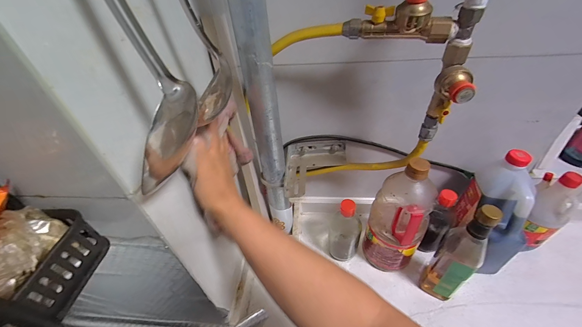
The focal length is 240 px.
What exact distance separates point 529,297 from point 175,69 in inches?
31.66

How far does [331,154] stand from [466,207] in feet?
1.051

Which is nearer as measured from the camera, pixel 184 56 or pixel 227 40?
pixel 184 56

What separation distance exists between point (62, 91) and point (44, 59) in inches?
0.77

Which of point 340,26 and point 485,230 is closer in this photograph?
point 340,26

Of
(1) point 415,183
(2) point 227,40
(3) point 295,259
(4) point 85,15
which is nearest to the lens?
(4) point 85,15

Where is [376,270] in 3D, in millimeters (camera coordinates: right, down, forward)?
(202, 251, 577)

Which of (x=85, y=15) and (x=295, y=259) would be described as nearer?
(x=85, y=15)

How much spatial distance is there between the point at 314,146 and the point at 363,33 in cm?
27.4

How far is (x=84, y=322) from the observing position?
1.647 ft

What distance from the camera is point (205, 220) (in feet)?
1.210

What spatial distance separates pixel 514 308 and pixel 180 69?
77.2 centimetres

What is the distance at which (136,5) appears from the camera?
0.228m

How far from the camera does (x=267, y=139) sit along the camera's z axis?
43.5cm

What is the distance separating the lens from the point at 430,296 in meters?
0.532

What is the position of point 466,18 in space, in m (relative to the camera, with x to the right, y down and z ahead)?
(0.218, -0.179, 0.303)

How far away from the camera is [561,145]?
543 mm

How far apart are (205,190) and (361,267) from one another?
1.484ft

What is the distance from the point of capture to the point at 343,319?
0.257 m

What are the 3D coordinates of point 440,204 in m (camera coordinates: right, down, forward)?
(0.323, 0.089, 0.528)

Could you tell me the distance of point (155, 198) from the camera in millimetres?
255

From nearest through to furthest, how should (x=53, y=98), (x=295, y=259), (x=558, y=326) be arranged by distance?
(x=53, y=98) → (x=295, y=259) → (x=558, y=326)

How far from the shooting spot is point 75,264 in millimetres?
215
